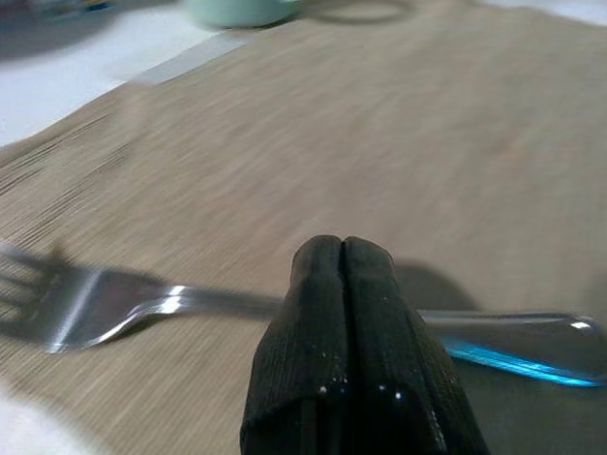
### Let me check the distance from the surface at 67,58 to the fork at 118,304. Round it.
About 7 inches

### Depth reading at the surface at 286,123? Round it.
About 7 inches

### Which is nearest the camera out of the surface at 67,58 and the fork at 118,304?
The fork at 118,304

### How far is the surface at 311,251 from me, looking through this camera? Round it.
About 4 inches

### Which has the larger depth value, the surface at 197,250 or the surface at 441,58?
The surface at 441,58

